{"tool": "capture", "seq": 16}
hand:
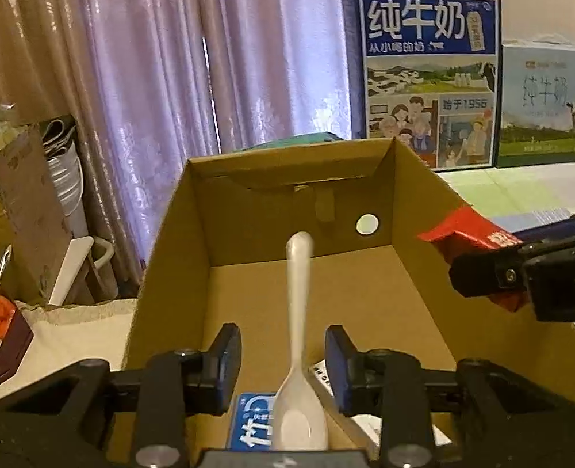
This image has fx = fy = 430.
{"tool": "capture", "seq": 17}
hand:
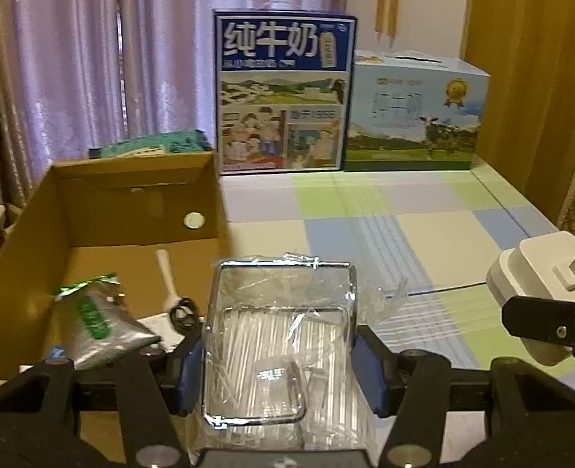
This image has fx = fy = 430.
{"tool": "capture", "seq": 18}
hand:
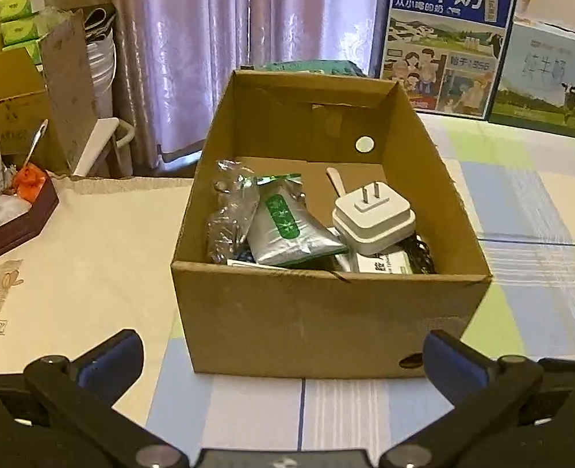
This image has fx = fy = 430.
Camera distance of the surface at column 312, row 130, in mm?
553 mm

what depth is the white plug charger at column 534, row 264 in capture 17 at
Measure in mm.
177 mm

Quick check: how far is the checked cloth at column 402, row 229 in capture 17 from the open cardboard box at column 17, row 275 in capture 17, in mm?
514 mm

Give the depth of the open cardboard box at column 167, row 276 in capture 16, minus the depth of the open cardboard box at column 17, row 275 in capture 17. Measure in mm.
-75 mm

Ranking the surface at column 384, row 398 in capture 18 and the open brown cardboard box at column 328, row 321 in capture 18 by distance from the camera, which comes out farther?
the surface at column 384, row 398 in capture 18

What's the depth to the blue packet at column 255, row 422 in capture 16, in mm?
249 mm

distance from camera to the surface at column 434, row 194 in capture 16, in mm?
329 mm

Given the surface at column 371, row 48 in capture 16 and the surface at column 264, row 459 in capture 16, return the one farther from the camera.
the surface at column 371, row 48 in capture 16

